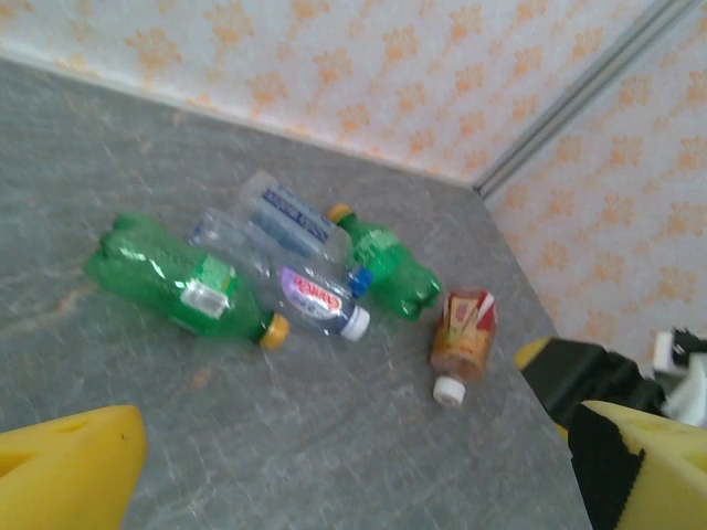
> Reading the picture like a line of English text, which of the green bottle at (140, 264) or the white cap at (447, 392) would you reach last?
Options: the white cap | the green bottle
the white cap
> If an object at the centre and the green bottle at (140, 264) were listed from right to left, would the green bottle at (140, 264) be listed before or after the centre object?
Options: after | before
after
> Reading the photo row by row from the top, which of the white cap at (447, 392) or the green bottle at (140, 264) would you reach first?
Options: the green bottle | the white cap
the green bottle
